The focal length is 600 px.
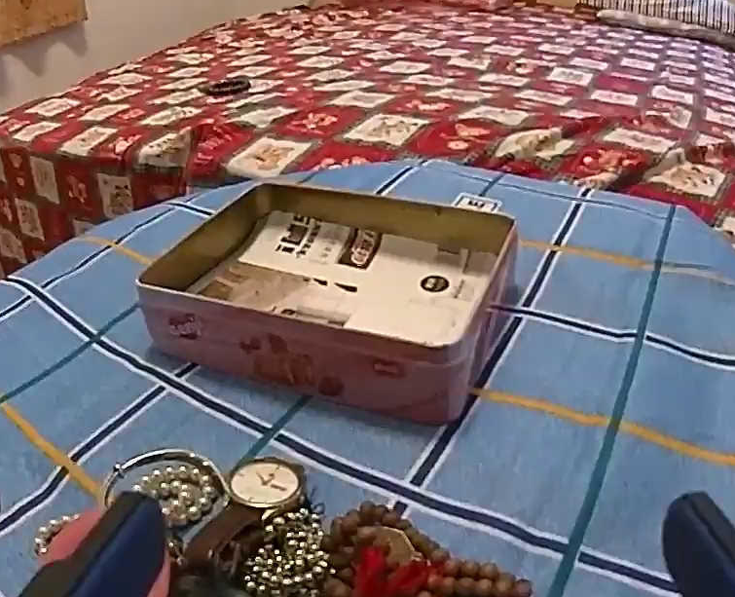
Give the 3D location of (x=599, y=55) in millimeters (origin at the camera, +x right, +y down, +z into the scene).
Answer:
(509, -551, 1189)

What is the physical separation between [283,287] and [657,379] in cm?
24.0

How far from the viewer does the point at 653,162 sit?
21.25 inches

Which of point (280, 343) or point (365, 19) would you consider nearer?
point (280, 343)

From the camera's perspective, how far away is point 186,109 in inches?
33.40

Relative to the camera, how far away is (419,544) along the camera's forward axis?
21.0cm

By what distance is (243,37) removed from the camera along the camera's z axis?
1520 millimetres

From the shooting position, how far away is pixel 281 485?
9.81 inches

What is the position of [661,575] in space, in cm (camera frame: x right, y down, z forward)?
(11.7, 11.1, 19.9)

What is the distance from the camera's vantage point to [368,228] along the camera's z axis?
42.8 centimetres

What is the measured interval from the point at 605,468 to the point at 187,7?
9.110 feet

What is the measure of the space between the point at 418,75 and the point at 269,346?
77.5 centimetres

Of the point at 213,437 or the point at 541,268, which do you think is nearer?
the point at 213,437

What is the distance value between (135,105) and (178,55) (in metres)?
0.504

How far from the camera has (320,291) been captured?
0.391 meters

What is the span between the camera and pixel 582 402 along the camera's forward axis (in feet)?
0.944

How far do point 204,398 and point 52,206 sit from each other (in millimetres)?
745

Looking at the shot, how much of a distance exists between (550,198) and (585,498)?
0.978 ft

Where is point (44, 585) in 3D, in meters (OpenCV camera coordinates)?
(-0.049, 0.042, 0.072)

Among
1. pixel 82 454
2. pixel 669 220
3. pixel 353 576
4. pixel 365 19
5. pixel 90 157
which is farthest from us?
pixel 365 19

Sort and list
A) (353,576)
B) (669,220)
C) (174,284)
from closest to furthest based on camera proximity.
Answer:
(353,576) < (174,284) < (669,220)

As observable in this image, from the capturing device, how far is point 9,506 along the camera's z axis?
0.243m

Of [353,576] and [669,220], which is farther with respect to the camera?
[669,220]
